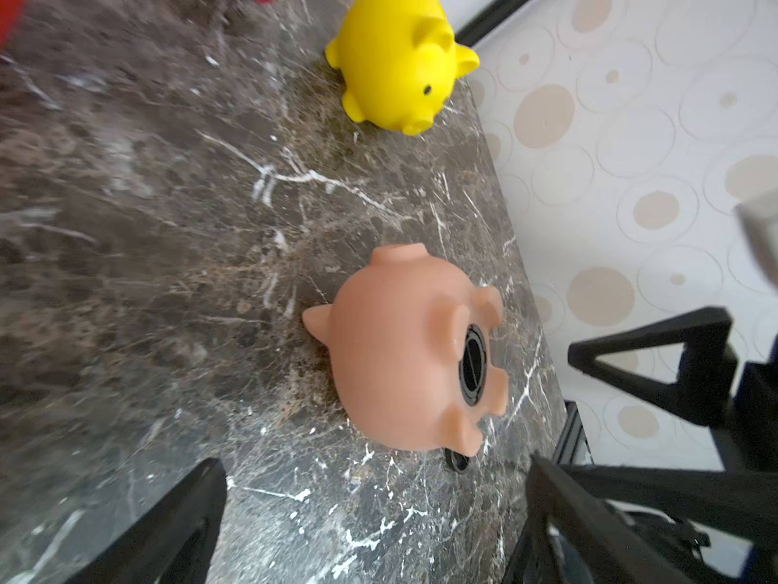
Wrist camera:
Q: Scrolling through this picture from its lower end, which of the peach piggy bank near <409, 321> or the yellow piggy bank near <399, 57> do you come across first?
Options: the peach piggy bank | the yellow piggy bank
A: the peach piggy bank
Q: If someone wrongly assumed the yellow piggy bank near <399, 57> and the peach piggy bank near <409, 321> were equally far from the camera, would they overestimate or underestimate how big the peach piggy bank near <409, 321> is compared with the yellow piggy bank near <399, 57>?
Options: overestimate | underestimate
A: overestimate
